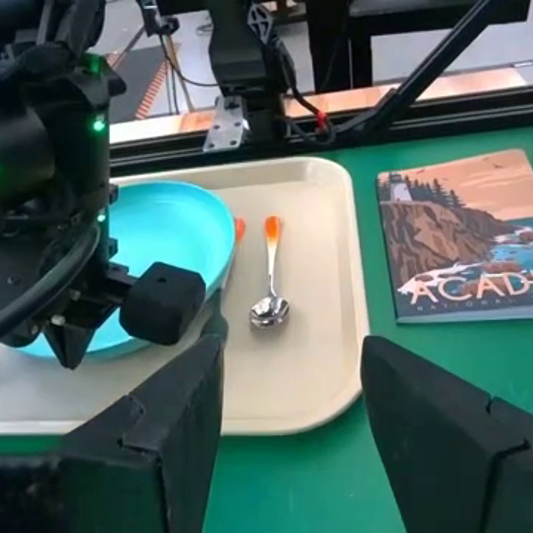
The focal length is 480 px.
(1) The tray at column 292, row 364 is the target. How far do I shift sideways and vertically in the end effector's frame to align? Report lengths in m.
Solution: Shift 0.021 m right and 0.144 m down.
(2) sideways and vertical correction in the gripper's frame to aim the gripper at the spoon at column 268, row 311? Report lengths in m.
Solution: You'd move 0.004 m right and 0.118 m down.
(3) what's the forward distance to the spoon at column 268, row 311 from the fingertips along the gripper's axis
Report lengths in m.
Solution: Around 0.280 m forward.
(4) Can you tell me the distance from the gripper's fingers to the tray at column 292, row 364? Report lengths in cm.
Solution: approx 27.6 cm
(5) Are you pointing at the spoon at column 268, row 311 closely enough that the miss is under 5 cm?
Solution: No
